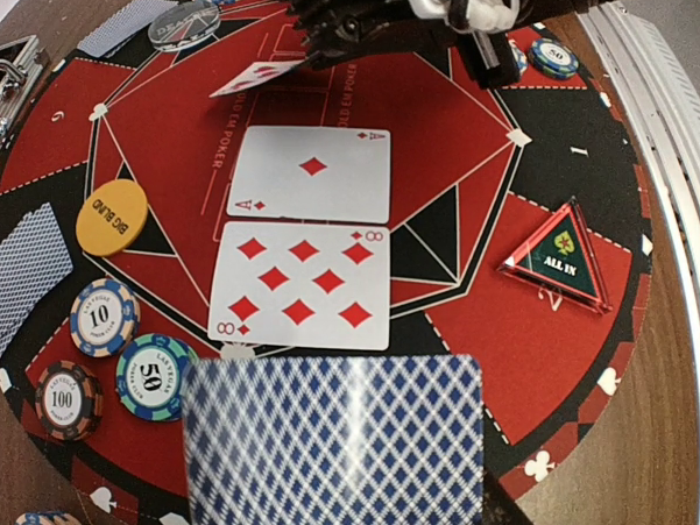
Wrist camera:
(1) What's the camera's distance to the spot at (77,250) in millimeters? Number only.
Solution: 190
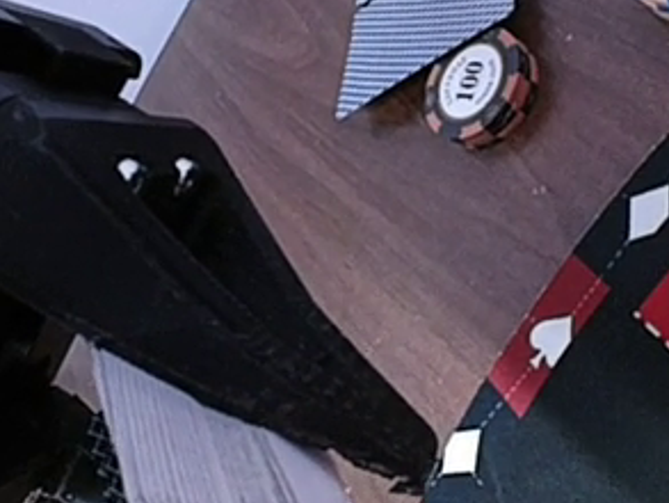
(2) What's the camera's distance to the spot at (117,147) in millimeters? Number only.
Solution: 115
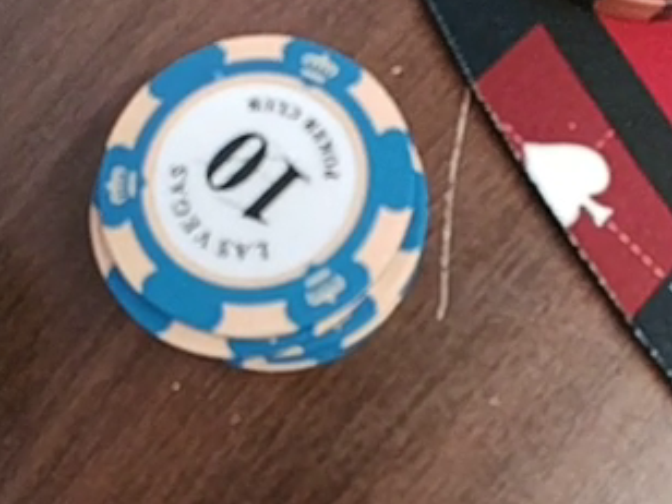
(3) What's the camera's distance to the spot at (653,313) in millimeters? Number only.
Solution: 103
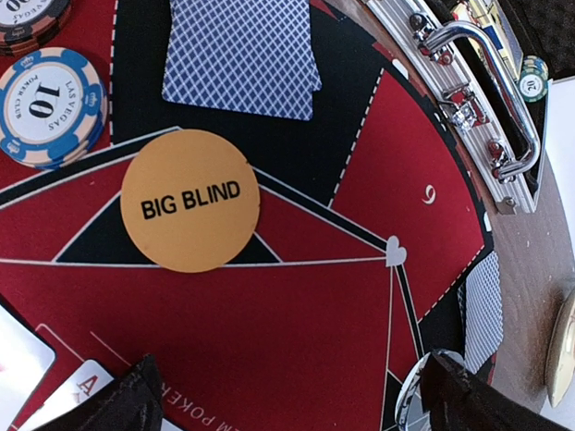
(4) What's the camera's distance to the spot at (357,115) in millimeters? Number only.
Solution: 142
